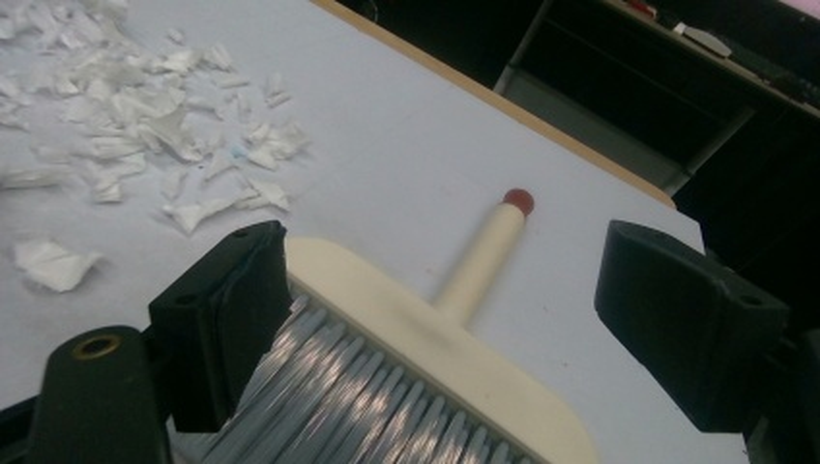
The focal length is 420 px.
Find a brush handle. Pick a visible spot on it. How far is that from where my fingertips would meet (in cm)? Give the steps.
Where the fingertips would meet: pixel (442, 256), depth ≈ 11.2 cm
Brush handle: pixel (465, 289), depth ≈ 23.1 cm
Ahead = object depth - fingertip depth = 23.1 - 11.2 = 11.9 cm
Right of the fingertips ≈ 2.2 cm
Down from the fingertips ≈ 2.5 cm
Distance = √(ahead² + right² + down²) = √(11.9² + 2.2² + 2.5²) = 12.4 cm
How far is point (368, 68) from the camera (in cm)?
39.4
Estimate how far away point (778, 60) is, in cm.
116.7
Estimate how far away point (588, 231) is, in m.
0.33
